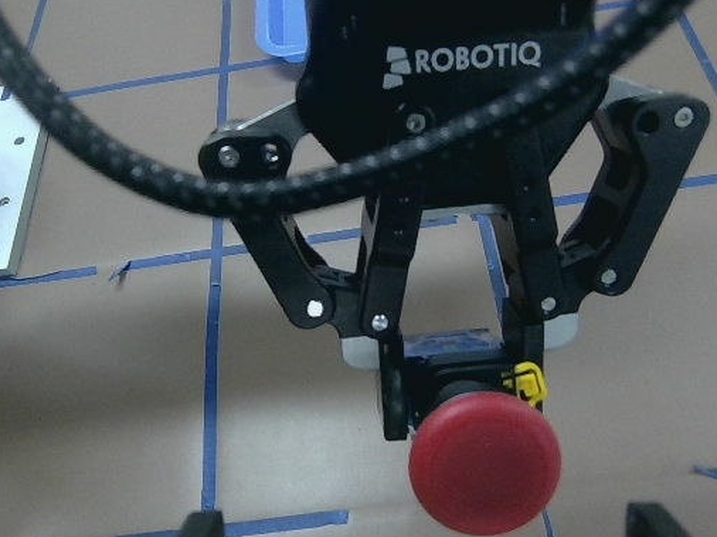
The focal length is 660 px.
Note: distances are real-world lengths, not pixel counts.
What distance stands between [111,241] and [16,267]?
9.0cm

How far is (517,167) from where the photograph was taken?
0.178m

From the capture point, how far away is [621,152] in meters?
0.190

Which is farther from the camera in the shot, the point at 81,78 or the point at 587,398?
the point at 81,78

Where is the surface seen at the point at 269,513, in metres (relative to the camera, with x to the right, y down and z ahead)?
(-0.063, 0.174, 0.465)

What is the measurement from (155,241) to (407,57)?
1.606ft

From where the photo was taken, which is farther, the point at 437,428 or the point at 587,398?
the point at 587,398

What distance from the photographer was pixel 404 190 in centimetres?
17.7

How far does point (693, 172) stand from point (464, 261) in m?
0.216

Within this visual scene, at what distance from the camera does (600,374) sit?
48.3 centimetres

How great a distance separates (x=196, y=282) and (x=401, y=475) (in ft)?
0.810

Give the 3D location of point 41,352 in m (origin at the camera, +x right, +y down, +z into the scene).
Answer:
(-0.269, 0.071, 0.564)

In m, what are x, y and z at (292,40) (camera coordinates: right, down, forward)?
(-0.072, -0.249, 0.730)

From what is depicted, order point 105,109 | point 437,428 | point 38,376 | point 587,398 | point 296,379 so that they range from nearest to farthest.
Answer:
1. point 437,428
2. point 587,398
3. point 296,379
4. point 38,376
5. point 105,109

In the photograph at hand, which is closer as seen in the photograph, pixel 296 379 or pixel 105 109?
pixel 296 379

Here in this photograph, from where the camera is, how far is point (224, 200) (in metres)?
0.135

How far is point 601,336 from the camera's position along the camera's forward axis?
49.9 centimetres

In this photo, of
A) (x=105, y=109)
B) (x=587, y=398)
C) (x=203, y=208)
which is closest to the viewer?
(x=203, y=208)

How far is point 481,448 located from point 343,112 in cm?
9.4

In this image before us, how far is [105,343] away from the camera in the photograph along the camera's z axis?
0.559 meters

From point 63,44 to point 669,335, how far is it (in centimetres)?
72.4

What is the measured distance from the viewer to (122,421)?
51.9cm

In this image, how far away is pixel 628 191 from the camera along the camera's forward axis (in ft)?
0.621
